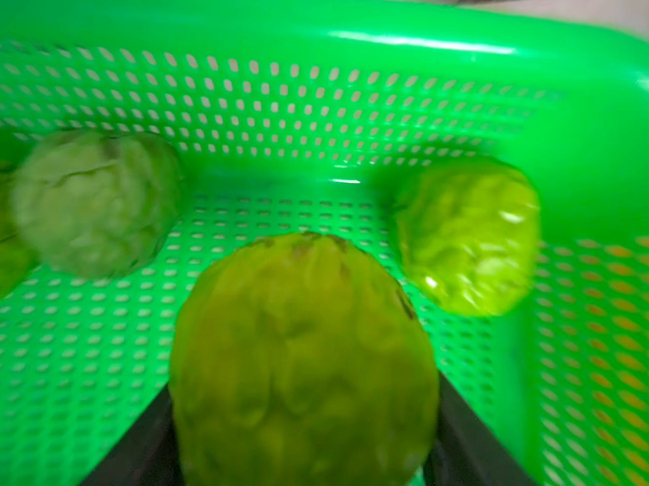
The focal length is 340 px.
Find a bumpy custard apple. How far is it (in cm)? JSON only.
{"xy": [251, 392], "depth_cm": 6.1}
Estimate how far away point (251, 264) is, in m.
0.074
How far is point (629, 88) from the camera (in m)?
0.116
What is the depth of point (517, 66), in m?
0.115
